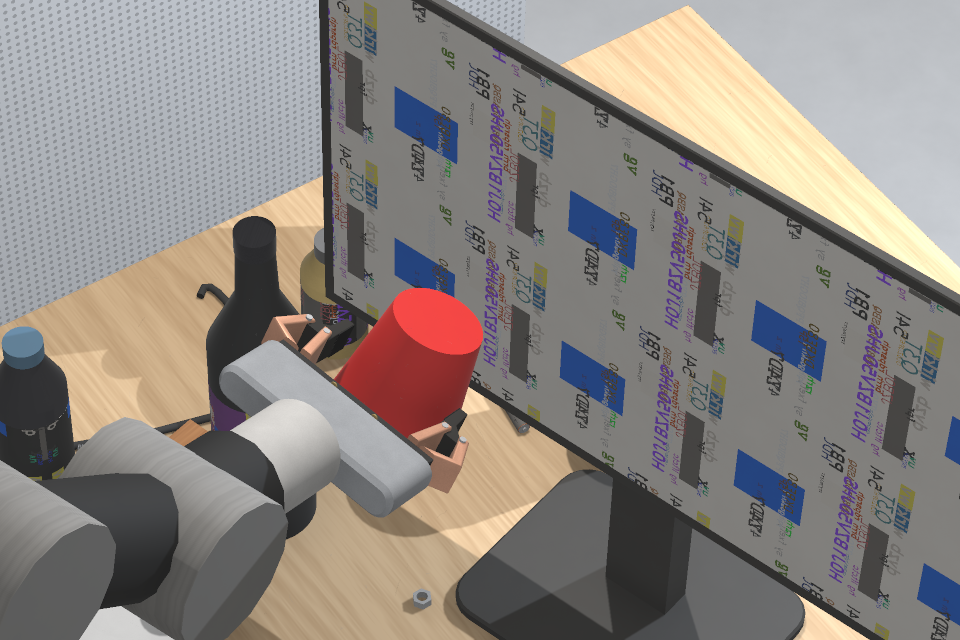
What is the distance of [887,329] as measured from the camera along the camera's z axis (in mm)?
2093

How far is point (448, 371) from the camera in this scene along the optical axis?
7.153 ft

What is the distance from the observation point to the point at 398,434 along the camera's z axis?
7.045 ft

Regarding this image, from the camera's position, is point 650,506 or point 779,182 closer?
point 650,506

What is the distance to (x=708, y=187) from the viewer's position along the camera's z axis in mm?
2125

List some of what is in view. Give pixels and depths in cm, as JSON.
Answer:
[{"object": "cup", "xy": [415, 360], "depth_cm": 217.4}, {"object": "nut", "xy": [419, 595], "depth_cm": 249.9}]

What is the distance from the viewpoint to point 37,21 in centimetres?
284.7

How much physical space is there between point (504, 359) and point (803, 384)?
0.944 feet

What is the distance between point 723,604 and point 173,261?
54.6 cm

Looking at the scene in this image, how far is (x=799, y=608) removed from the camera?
2.489 meters

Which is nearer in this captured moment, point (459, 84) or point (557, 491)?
point (459, 84)

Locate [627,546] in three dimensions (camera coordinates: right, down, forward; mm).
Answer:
(107, 164, 2460)

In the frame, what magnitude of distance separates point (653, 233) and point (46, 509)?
0.536m

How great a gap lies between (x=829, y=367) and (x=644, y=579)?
0.369 m

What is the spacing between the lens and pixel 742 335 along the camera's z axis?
2196 millimetres

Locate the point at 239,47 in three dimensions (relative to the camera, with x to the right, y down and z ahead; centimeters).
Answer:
(-21.4, -24.3, 302.0)

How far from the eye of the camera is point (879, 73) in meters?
3.793

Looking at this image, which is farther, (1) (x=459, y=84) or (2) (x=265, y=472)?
(1) (x=459, y=84)
